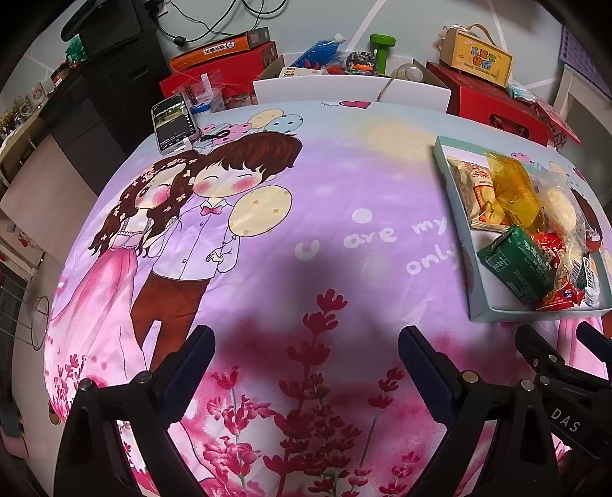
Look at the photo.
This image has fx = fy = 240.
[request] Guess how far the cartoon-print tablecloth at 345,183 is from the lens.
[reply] 23.6 cm.
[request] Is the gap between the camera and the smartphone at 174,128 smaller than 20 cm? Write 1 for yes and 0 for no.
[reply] 0
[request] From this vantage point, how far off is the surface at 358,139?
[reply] 27.7 cm.
